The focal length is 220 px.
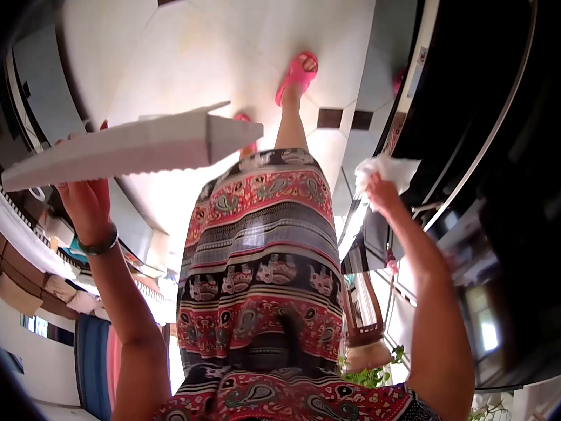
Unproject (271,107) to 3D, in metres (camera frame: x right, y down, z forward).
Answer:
(-0.038, -0.382, 0.739)

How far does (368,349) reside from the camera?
0.991 metres

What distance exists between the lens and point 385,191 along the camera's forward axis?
530 mm

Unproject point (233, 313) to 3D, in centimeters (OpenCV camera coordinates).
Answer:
(-9.2, 19.7, 37.4)

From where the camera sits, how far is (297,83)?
0.620 metres

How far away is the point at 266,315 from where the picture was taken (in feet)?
1.186

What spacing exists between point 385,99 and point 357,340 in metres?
1.237

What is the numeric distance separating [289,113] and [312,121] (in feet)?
0.696

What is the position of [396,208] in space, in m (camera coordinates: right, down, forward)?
(0.301, -0.003, 0.508)

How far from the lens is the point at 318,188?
1.525 ft

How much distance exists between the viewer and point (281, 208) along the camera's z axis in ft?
1.368

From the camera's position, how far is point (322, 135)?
85.3 cm

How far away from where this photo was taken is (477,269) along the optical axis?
1.814 m

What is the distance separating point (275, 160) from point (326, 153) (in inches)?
17.73

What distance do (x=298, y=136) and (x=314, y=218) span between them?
27.7 centimetres

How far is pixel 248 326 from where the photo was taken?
340 mm

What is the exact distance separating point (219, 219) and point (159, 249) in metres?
1.067
